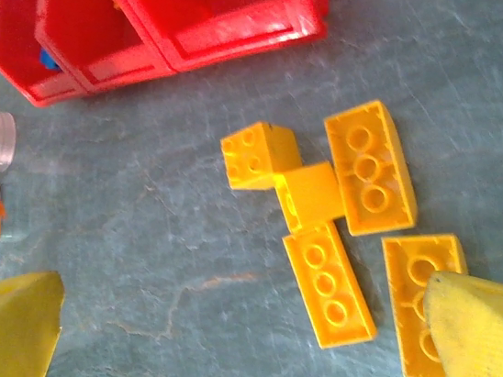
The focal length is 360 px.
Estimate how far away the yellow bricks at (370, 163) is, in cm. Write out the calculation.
Actual size ≈ 6.4 cm
Edge pixels: (357, 106), (386, 230)
Apparent size = √((386 − 357)² + (230 − 106)²) = 127 px
Distance = focal length × actual size ÷ apparent size = 360 × 6.4 ÷ 127 = 18.1 cm
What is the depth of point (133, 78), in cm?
29.9
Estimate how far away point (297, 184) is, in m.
0.200
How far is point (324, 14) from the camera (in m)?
0.226
